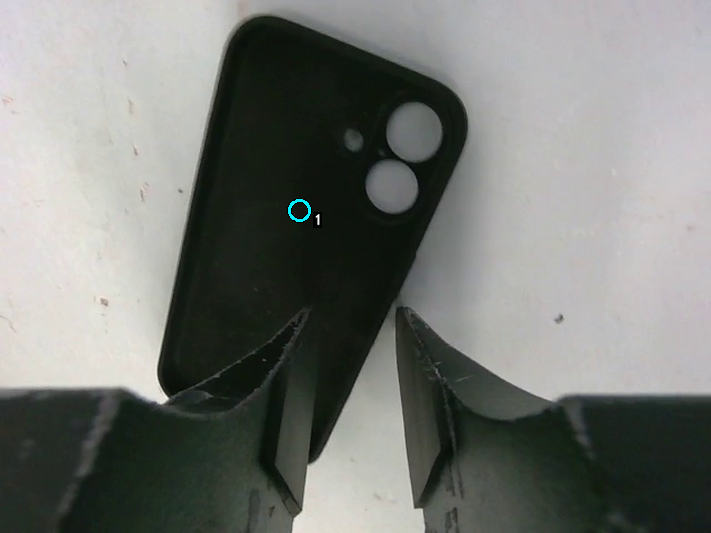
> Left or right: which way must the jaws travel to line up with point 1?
left
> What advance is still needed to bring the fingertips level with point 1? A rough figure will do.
approx. 27 mm
